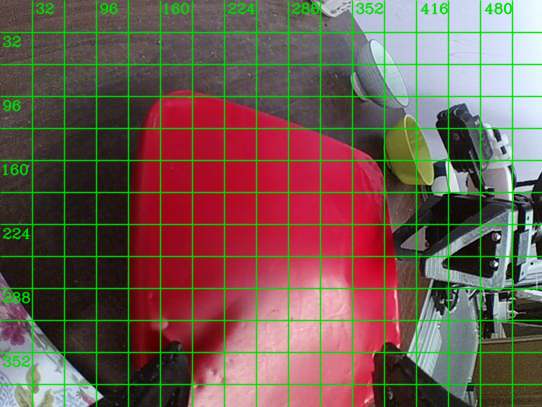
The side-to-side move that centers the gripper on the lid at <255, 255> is 0.011 m to the left.
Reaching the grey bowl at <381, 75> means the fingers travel 0.131 m to the right, 0.113 m up and 0.307 m forward.
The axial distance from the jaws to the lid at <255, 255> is 0.042 m.
